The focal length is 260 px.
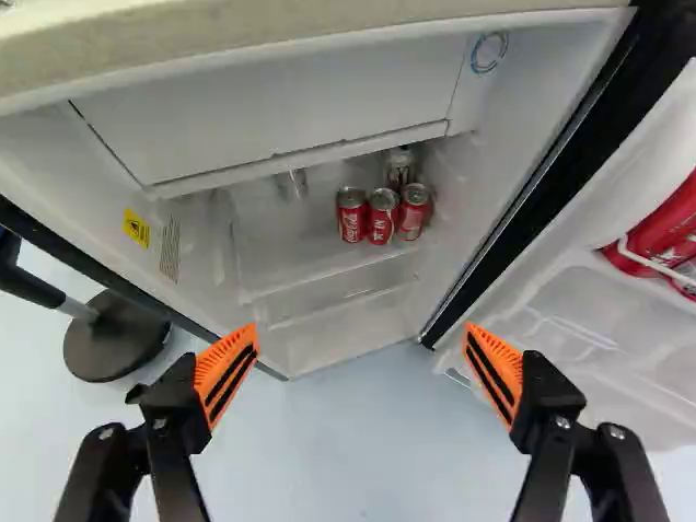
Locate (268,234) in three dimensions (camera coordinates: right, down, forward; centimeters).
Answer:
(-18.9, -6.2, 63.8)

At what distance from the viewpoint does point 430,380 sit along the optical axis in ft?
2.410

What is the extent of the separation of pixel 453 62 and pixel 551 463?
309 mm

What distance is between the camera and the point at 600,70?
0.193 m

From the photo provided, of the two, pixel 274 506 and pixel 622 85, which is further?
pixel 274 506

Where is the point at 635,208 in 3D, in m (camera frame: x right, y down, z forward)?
(0.223, -0.041, 0.190)

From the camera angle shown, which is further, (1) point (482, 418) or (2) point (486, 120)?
(1) point (482, 418)

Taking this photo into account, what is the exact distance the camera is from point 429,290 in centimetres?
61.5

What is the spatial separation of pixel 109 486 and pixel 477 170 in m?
0.418

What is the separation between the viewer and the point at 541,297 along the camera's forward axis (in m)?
0.300

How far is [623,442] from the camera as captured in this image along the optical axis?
87 millimetres

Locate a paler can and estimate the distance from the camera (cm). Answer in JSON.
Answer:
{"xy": [399, 165], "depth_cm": 45.2}

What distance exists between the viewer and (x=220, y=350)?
0.144m

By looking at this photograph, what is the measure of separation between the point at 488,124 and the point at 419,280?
403mm

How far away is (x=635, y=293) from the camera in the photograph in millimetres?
237

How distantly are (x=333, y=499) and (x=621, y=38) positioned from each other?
0.875 meters

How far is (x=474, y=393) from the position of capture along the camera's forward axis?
0.704 meters

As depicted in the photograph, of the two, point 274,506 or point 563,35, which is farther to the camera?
point 274,506
